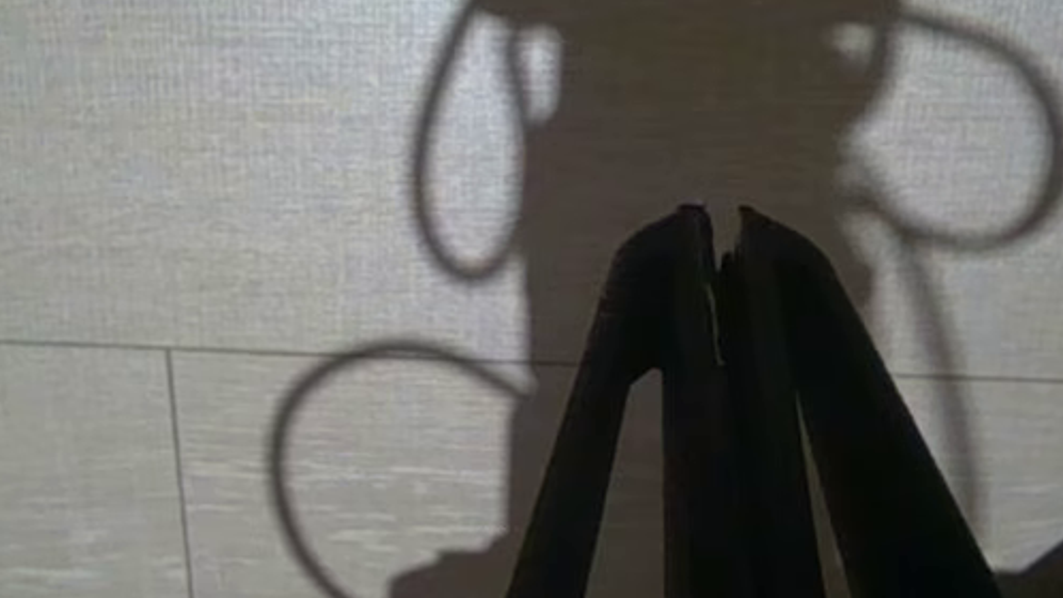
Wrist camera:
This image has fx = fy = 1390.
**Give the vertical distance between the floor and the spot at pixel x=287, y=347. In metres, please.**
0.000

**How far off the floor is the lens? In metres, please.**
0.431

